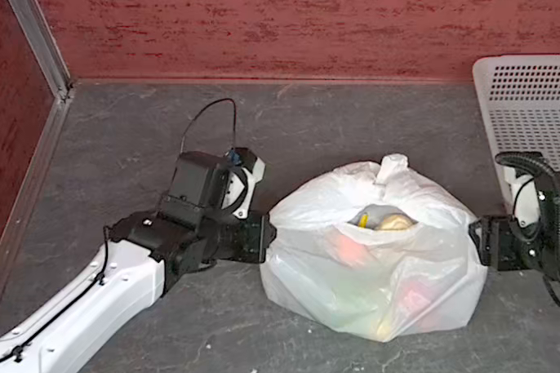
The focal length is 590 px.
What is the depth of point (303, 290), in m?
0.840
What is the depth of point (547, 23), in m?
1.161
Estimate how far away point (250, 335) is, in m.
0.902
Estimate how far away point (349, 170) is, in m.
0.893
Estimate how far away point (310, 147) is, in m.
1.137
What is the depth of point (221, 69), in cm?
123.6
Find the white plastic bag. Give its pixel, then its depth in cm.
(382, 250), 93.0 cm
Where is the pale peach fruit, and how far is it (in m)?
(380, 217), 0.999 m
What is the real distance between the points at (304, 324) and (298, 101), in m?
0.476
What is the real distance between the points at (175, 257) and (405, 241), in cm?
45.3
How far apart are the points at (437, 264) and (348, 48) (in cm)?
49.5
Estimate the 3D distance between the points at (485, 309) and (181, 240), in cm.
54.2
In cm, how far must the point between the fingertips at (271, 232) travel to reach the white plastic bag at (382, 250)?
18.9
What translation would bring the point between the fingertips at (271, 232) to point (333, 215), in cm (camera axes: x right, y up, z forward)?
9.0, 2.4, 1.0
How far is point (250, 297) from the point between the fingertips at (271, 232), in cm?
14.9
